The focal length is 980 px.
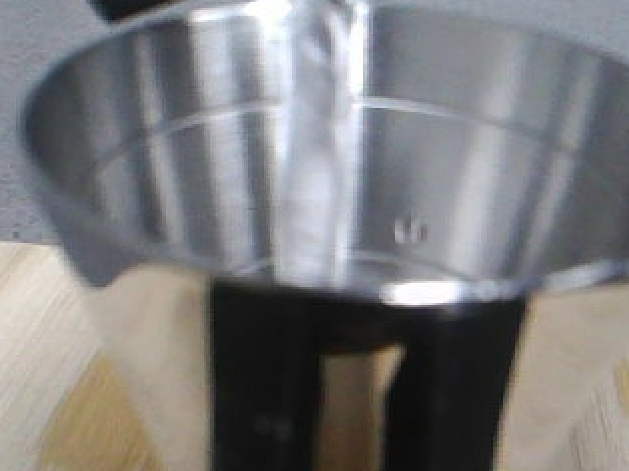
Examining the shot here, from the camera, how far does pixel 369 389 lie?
0.167ft

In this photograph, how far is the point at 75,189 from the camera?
0.070 m

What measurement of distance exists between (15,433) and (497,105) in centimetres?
17.5

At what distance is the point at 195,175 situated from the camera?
84 millimetres

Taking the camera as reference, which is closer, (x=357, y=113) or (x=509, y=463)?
(x=509, y=463)

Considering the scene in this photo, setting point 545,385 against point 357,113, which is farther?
point 357,113

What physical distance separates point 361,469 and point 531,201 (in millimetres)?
41

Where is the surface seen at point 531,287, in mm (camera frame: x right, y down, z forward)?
(11, 3, 48)

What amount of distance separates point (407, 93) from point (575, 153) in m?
0.017

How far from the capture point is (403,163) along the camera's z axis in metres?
0.097

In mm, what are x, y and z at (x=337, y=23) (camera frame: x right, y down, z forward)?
(2, -19, 87)

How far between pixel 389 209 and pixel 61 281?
0.211m

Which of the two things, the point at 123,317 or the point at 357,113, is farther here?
the point at 357,113

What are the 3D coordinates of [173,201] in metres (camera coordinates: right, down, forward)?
(-0.012, -0.003, 0.082)

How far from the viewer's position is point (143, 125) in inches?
3.12

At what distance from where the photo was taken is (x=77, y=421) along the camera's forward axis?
23.7 cm

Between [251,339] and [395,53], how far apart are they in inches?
1.93

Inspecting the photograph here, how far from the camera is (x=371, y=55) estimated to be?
0.092m

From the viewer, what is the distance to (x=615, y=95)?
83mm

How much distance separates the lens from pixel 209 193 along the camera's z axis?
0.086 meters

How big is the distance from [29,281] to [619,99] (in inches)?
9.33
